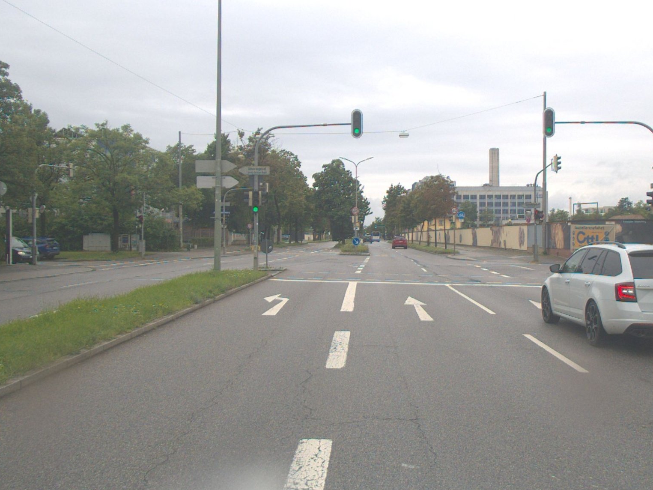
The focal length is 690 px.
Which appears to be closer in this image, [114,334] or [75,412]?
[75,412]

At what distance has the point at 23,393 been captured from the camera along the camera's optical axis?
6.73 metres

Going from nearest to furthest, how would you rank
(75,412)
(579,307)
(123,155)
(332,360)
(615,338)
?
(75,412) < (332,360) < (615,338) < (579,307) < (123,155)

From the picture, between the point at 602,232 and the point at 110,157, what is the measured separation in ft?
134

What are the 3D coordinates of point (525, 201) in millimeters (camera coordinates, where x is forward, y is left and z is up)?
(44278, -12910, 2647)

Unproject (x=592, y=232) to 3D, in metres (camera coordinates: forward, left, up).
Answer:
(42.89, -16.76, 0.72)

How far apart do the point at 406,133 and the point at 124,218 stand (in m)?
27.9

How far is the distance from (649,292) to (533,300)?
27.0 feet

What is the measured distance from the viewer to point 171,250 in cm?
6821

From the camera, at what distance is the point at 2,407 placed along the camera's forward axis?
6.11 meters

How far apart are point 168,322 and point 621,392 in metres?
7.49

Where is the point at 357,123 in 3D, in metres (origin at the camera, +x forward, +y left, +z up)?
(27.24, -1.22, 4.59)

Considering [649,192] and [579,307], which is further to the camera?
[649,192]

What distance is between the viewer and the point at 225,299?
16419 mm

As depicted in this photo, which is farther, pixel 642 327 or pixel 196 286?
pixel 196 286

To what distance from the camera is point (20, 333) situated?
29.7ft

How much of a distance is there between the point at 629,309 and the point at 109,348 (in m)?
6.76

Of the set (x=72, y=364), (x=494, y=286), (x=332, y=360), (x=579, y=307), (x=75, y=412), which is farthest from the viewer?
(x=494, y=286)

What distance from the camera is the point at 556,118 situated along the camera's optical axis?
26073mm

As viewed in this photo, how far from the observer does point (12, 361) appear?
7281 mm

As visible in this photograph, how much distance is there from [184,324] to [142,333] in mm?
1450

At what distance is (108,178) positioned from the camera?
57.3 m

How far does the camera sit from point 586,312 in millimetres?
10452
